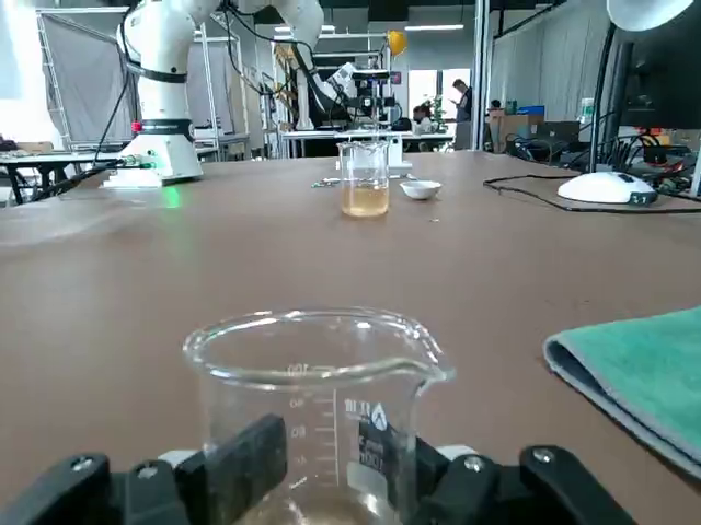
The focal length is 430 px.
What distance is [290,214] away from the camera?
63.9 centimetres

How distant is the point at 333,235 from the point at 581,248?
0.879 ft

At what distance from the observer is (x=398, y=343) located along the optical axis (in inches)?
5.47

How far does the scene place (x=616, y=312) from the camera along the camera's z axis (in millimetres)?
287

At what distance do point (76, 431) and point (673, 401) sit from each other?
0.262m

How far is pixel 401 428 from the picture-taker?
0.105m

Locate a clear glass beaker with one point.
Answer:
(315, 383)

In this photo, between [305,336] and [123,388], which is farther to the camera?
[123,388]

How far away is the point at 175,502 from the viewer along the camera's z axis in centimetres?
9.3

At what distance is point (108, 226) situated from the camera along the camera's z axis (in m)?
0.591

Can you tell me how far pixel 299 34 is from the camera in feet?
3.407

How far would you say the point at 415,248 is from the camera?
44.8 cm

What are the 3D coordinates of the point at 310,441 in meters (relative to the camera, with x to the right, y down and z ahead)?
(-0.010, 0.041, 0.097)

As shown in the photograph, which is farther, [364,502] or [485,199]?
[485,199]

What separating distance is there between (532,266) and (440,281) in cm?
9.5

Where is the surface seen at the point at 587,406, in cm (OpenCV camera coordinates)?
(10.9, 6.6, 19.5)

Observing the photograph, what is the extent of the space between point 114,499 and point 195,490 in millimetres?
22

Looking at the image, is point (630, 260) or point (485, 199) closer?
point (630, 260)
